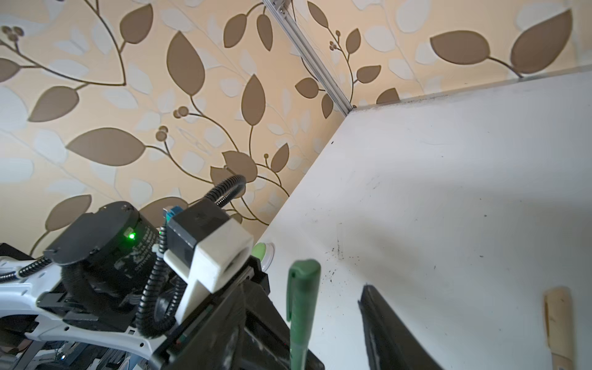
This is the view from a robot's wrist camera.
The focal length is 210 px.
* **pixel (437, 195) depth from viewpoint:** 367 mm
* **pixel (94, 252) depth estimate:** 151 mm
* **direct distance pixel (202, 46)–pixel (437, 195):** 706 mm
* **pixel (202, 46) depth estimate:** 608 mm
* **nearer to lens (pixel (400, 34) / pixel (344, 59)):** pixel (400, 34)
